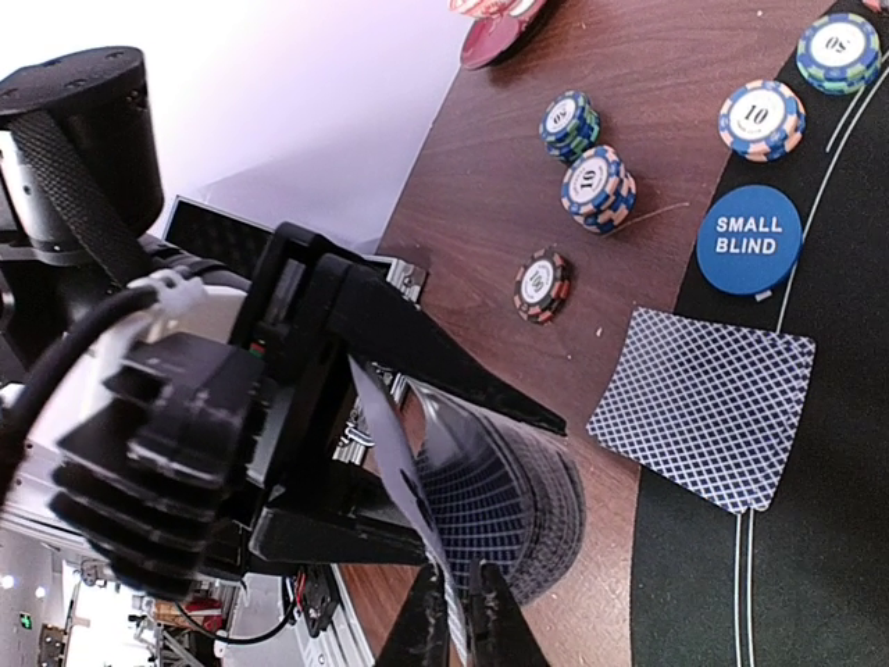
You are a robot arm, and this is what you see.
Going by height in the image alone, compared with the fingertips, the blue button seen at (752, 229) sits higher.
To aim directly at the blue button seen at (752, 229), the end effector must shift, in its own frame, up.
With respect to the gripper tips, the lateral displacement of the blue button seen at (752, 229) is 11.9 cm right.
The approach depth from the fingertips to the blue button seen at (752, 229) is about 10.0 cm.
